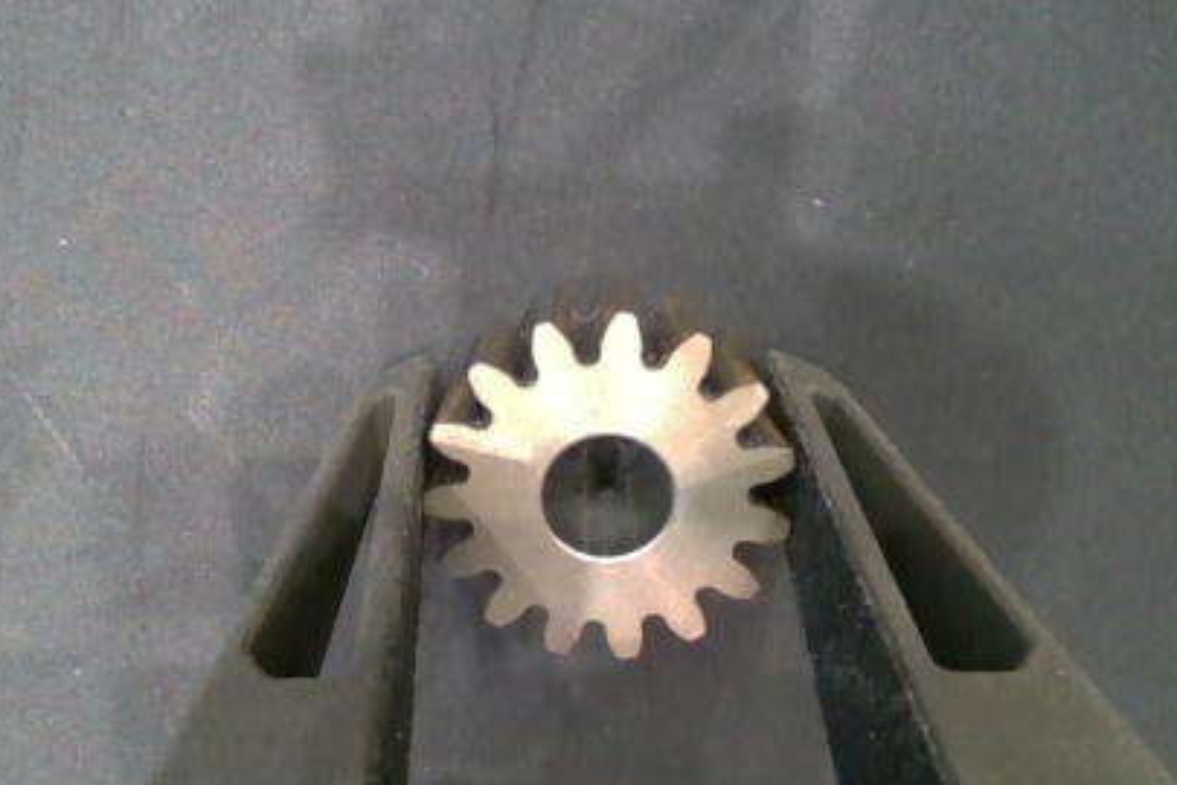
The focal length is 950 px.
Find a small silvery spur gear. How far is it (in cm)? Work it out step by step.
Position in the image: (594, 518)
Edge pixels: (597, 624), (622, 311)
Size in pixels = √((622 − 597)² + (624 − 311)²) = 314 px
Real size ≈ 3.8 cm
Distance = focal length × real size ÷ size in pixels = 950 × 3.8 ÷ 314 = 11.5 cm
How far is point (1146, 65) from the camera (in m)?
0.113
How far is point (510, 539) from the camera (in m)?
0.111
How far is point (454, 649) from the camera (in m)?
0.145
